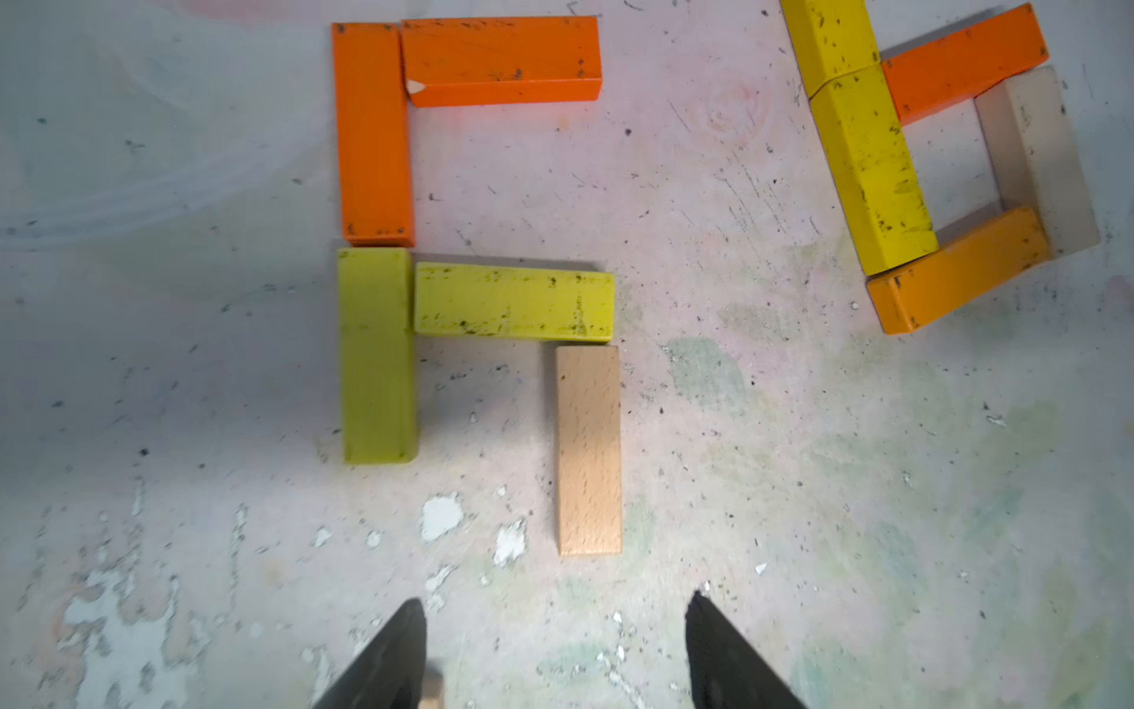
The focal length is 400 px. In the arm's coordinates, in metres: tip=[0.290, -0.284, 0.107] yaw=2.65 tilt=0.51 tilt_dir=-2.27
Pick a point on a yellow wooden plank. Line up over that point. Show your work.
Yellow wooden plank: pixel (375, 272)
Going straight down, the gripper lands at: (533, 495)
Gap right in the image ≈ -0.068 m
Gap up in the image ≈ 0.095 m
Image right, in the arm's axes = (cos(yaw), sin(yaw)) = (cos(2.65), sin(2.65)) = (-0.882, 0.472)
Image up, in the arm's axes = (-sin(yaw), cos(yaw)) = (-0.472, -0.882)
Move = gap right · image right + gap up · image up = -0.068 · (-0.882, 0.472) + 0.095 · (-0.472, -0.882) = (0.015, -0.116) m
Goal = tip + move = (0.290, -0.284) + (0.015, -0.116) = (0.305, -0.400) m
Length of the move = √(0.015² + (-0.116)²) = 0.117 m
Already lined up (within 0.02 m)? 0.117 ≥ 0.02, so no
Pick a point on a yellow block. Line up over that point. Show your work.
Yellow block: pixel (490, 301)
Going straight down, the gripper lands at: (533, 495)
Gap right in the image ≈ -0.020 m
Gap up in the image ≈ 0.084 m
Image right, in the arm's axes = (cos(yaw), sin(yaw)) = (cos(2.65), sin(2.65)) = (-0.882, 0.472)
Image up, in the arm's axes = (-sin(yaw), cos(yaw)) = (-0.472, -0.882)
Move = gap right · image right + gap up · image up = -0.020 · (-0.882, 0.472) + 0.084 · (-0.472, -0.882) = (-0.022, -0.084) m
Goal = tip + move = (0.290, -0.284) + (-0.022, -0.084) = (0.268, -0.368) m
Length of the move = √((-0.022)² + (-0.084)²) = 0.087 m
Already lined up (within 0.02 m)? 0.087 ≥ 0.02, so no
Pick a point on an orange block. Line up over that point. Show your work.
Orange block: pixel (490, 60)
Going straight down, the gripper lands at: (533, 495)
Gap right in the image ≈ -0.019 m
Gap up in the image ≈ 0.185 m
Image right, in the arm's axes = (cos(yaw), sin(yaw)) = (cos(2.65), sin(2.65)) = (-0.882, 0.472)
Image up, in the arm's axes = (-sin(yaw), cos(yaw)) = (-0.472, -0.882)
Move = gap right · image right + gap up · image up = -0.019 · (-0.882, 0.472) + 0.185 · (-0.472, -0.882) = (-0.071, -0.172) m
Goal = tip + move = (0.290, -0.284) + (-0.071, -0.172) = (0.219, -0.456) m
Length of the move = √((-0.071)² + (-0.172)²) = 0.186 m
Already lined up (within 0.02 m)? 0.186 ≥ 0.02, so no
